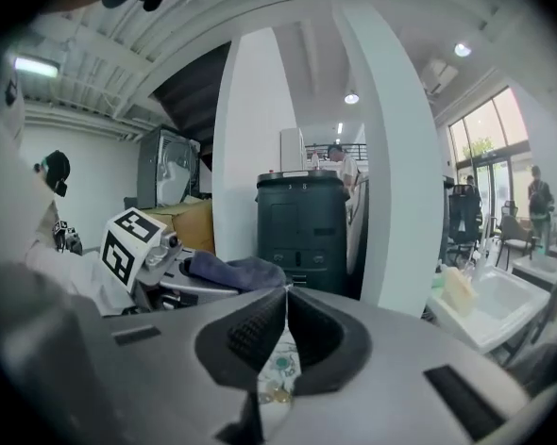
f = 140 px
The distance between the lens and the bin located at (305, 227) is 741 millimetres.
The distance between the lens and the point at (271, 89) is 1297 millimetres.
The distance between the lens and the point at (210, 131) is 1732 millimetres.
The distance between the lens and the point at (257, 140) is 1080 millimetres.
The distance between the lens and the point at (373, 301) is 438 millimetres.
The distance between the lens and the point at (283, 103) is 1780 millimetres.
